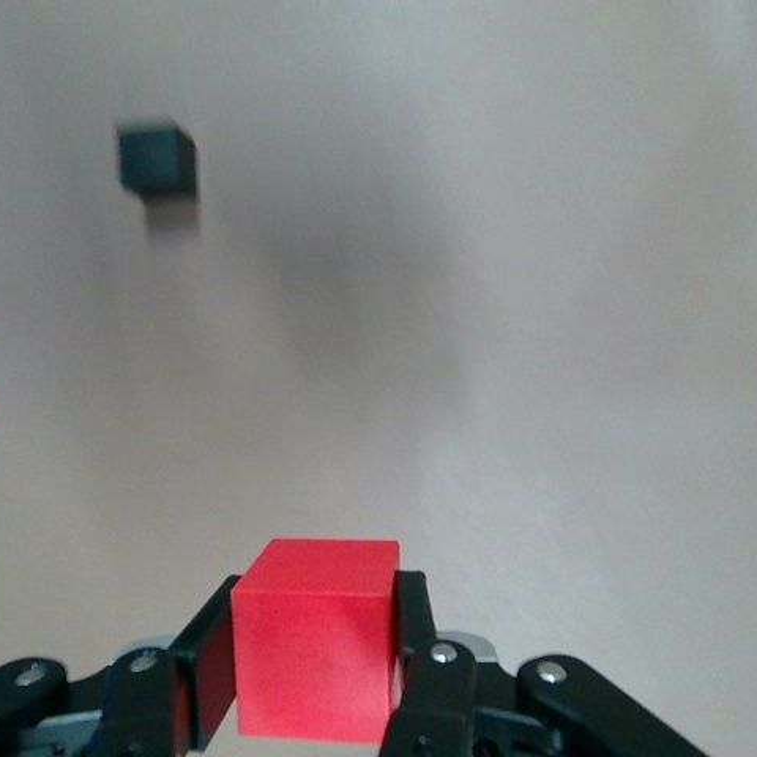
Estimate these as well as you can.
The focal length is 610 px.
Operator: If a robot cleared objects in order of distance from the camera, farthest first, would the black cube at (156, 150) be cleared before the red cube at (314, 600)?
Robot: yes
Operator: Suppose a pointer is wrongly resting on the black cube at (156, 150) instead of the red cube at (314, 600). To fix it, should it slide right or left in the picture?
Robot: right
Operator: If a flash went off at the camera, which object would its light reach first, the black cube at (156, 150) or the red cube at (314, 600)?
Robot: the red cube
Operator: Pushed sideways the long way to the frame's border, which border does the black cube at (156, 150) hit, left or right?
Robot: right
